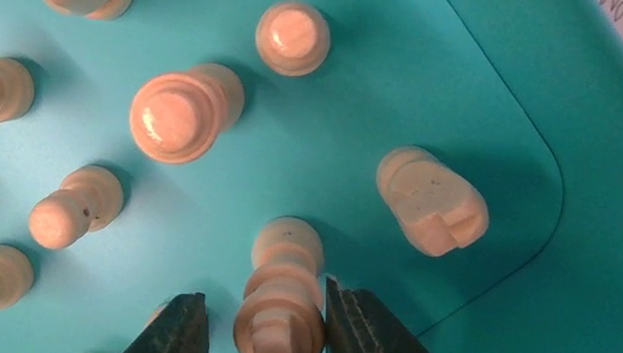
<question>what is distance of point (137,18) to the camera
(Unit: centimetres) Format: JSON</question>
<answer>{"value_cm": 12.1}</answer>
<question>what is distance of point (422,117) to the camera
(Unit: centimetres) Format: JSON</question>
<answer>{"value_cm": 13.0}</answer>
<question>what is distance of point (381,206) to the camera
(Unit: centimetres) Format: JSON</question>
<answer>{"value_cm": 13.5}</answer>
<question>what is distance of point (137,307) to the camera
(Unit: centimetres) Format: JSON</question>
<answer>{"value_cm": 13.9}</answer>
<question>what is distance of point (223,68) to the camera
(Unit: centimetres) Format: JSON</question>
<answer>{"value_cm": 12.2}</answer>
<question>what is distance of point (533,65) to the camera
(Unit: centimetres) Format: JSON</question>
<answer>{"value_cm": 10.5}</answer>
